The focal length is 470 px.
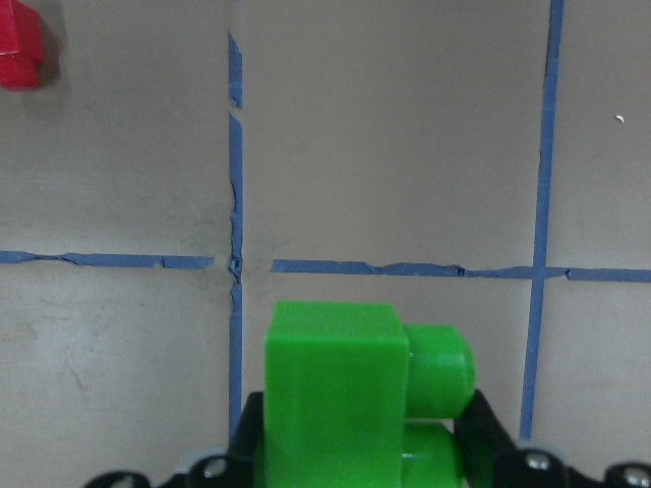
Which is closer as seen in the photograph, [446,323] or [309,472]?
[309,472]

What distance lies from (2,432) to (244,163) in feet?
0.990

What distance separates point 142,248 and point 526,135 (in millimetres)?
309

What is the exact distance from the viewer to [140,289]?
0.374m

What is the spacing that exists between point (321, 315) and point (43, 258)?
1.056 ft

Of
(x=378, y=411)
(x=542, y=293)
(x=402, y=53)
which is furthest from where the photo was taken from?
(x=542, y=293)

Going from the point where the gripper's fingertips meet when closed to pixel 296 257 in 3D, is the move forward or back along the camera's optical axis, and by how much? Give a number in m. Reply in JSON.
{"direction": "forward", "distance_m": 0.212}

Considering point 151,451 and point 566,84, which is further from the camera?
point 151,451

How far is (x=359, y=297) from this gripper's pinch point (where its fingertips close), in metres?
0.218

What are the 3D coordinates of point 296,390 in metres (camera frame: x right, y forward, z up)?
(-0.008, 0.124, -0.039)

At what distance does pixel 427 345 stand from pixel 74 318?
0.335m

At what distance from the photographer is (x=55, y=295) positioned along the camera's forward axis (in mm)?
375

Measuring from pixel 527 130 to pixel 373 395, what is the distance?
0.303 metres

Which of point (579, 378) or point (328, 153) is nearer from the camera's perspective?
point (328, 153)

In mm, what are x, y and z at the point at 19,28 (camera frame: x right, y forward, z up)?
(-212, 322, 148)

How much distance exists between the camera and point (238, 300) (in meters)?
0.376

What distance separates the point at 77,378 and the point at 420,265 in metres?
0.292

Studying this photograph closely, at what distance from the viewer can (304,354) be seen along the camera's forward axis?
12.2cm

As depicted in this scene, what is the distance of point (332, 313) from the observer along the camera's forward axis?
141mm

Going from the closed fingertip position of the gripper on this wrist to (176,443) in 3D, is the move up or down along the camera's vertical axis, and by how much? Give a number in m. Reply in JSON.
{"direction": "down", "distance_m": 0.108}

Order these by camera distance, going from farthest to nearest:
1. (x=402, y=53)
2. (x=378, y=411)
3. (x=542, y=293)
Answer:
(x=542, y=293) → (x=402, y=53) → (x=378, y=411)

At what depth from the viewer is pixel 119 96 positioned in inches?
14.00

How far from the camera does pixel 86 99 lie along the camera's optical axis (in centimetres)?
35.6

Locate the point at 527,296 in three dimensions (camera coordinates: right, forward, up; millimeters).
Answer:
(160, 378, -42)

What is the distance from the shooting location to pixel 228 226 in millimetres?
369

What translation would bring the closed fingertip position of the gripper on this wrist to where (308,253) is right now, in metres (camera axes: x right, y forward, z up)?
(-0.027, 0.212, 0.050)

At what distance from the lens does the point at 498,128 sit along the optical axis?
1.185ft
